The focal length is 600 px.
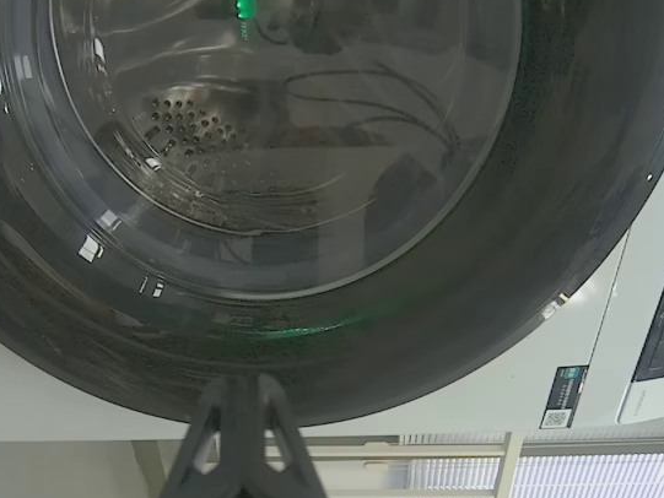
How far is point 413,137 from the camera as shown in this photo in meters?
0.387

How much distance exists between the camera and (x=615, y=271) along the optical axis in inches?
17.07

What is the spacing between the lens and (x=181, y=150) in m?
0.394

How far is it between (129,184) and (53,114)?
0.216 ft

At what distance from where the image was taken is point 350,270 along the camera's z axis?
40.0 centimetres

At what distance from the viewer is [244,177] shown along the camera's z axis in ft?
1.323

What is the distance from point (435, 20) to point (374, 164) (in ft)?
0.297

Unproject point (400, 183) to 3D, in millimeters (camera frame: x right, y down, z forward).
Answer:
(44, -41, 397)

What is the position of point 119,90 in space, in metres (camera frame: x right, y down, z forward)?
(-0.136, -0.103, 0.376)

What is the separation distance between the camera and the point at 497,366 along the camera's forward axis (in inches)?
18.19

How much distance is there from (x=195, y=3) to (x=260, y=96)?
0.068 meters

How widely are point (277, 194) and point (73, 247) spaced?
14.1 centimetres

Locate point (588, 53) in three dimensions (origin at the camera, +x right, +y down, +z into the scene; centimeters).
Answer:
(12.9, -9.8, 32.9)

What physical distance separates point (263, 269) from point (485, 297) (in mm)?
144

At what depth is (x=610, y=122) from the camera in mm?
337

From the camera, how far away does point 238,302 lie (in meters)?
0.397

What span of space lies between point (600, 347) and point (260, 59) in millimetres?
322

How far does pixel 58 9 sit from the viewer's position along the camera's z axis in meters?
0.349
